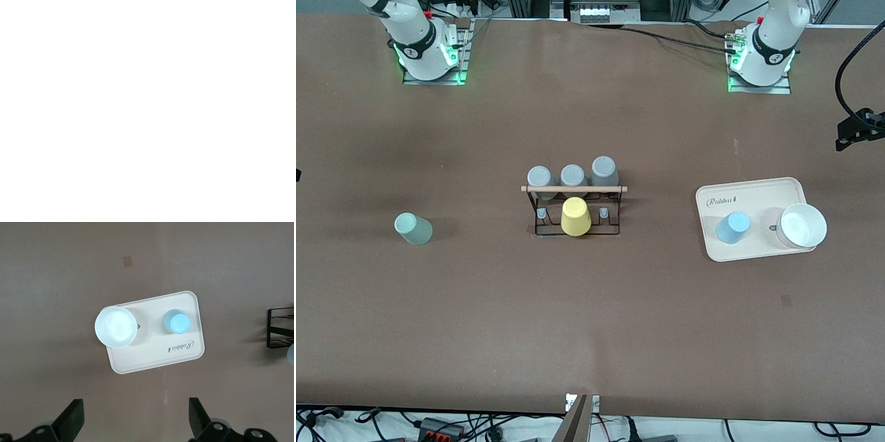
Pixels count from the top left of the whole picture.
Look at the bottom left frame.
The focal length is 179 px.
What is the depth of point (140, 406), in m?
0.608
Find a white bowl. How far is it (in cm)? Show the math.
Location: (116, 326)
Opposite edges: (94, 327), (137, 327)
Apparent size = 137 - 94 = 43 px
Physical size ≈ 12.0 cm
Depth = focal length · physical size / apparent size = 179 · 12.0 / 43 = 50.0 cm
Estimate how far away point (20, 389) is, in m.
0.584
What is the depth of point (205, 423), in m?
0.113
